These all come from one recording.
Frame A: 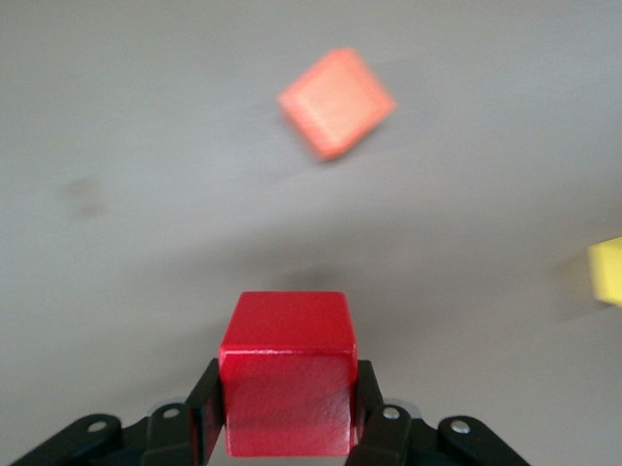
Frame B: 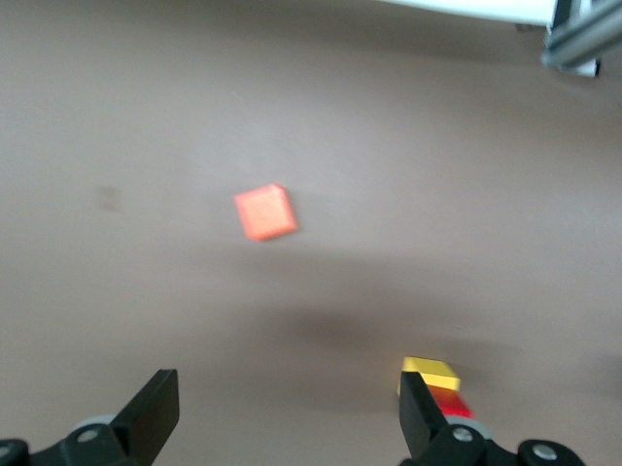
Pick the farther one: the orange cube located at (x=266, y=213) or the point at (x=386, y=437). point at (x=386, y=437)
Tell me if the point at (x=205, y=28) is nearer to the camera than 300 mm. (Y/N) N
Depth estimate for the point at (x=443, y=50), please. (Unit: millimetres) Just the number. 437
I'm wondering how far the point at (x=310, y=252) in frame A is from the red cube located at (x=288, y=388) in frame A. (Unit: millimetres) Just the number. 157
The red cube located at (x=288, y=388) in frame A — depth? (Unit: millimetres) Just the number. 142
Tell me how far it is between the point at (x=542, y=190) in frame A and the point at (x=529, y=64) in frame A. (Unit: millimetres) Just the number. 99
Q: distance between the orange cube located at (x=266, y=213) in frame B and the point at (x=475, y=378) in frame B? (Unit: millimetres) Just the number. 343
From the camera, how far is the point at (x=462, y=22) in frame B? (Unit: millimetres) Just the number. 434
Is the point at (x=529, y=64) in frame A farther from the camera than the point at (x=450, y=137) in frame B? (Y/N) N
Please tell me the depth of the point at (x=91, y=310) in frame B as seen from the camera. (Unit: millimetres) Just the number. 459
